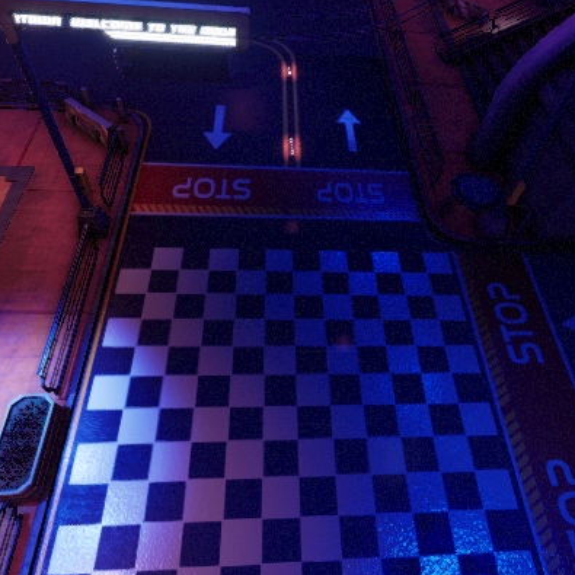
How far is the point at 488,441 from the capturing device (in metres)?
12.4

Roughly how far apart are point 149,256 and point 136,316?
2.27 m

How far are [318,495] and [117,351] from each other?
22.2ft

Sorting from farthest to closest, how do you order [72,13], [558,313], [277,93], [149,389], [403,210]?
[277,93]
[403,210]
[558,313]
[149,389]
[72,13]

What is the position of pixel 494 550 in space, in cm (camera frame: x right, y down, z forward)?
(494, 624, 1095)

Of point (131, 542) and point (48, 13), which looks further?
point (131, 542)

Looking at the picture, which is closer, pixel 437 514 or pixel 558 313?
pixel 437 514

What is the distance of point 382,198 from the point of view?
57.5 ft

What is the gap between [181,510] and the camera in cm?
1128

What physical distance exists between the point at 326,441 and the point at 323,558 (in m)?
2.63

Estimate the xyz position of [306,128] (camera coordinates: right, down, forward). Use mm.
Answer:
(853, -6814, 19725)

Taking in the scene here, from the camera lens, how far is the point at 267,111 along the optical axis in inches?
799

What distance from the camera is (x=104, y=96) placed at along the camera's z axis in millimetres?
20259

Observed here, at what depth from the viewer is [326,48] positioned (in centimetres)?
2358

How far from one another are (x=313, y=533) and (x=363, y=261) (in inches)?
331

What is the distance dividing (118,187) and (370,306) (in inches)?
389

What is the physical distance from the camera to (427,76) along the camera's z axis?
73.0 feet

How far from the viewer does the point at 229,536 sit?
11.0 m

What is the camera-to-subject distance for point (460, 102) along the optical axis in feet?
69.4

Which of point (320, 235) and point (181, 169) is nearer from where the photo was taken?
point (320, 235)

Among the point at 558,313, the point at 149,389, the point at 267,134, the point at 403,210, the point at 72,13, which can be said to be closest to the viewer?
the point at 72,13

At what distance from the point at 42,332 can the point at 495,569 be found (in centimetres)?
1316

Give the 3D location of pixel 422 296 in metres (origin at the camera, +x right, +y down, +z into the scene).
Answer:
(4.47, 0.26, 15.04)
